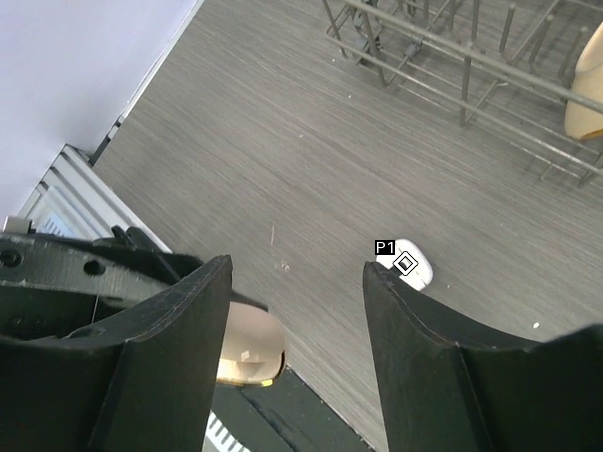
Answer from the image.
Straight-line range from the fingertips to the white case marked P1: 0.23 meters.
